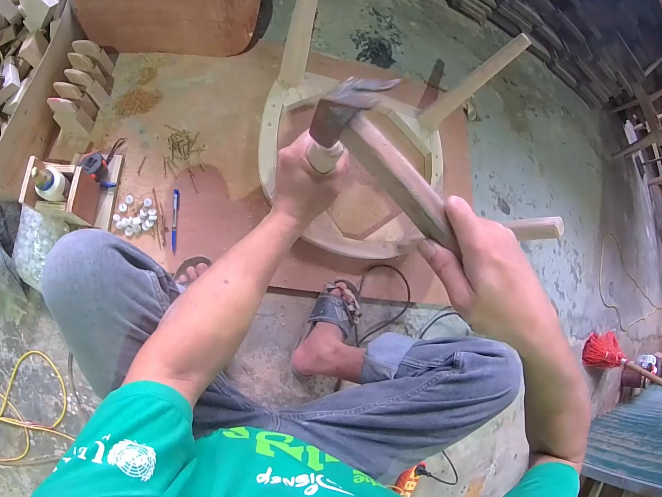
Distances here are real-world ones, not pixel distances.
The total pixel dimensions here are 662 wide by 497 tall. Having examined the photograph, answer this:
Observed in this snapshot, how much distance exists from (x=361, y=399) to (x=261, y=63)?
86.8 centimetres

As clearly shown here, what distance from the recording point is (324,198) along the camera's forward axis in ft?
1.230

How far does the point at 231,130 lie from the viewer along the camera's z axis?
0.753m

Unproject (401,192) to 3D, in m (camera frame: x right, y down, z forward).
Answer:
(0.056, -0.044, 0.251)

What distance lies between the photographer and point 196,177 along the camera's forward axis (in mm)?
707

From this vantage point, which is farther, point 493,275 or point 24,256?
point 24,256

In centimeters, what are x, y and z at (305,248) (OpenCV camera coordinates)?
(-6.1, 0.0, 77.6)

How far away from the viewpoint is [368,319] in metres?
0.801

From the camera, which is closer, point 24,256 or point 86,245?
point 86,245

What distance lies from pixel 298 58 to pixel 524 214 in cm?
97.9

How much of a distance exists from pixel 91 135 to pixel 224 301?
0.678m

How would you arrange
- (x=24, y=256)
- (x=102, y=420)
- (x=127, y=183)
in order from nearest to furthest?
1. (x=102, y=420)
2. (x=24, y=256)
3. (x=127, y=183)

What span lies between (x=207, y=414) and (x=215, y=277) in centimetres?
20.7

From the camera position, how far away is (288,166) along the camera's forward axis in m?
0.356

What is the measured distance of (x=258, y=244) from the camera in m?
0.355

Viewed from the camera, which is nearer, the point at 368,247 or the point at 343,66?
the point at 368,247

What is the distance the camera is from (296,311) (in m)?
0.747

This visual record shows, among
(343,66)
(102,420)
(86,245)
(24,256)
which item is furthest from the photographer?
(343,66)

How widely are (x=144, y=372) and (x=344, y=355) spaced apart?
430mm

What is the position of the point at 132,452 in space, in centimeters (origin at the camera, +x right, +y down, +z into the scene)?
(-13.1, 14.2, 16.1)

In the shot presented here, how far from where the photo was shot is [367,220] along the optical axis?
814mm

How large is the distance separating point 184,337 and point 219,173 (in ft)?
1.759

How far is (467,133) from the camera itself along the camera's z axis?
105.8 cm
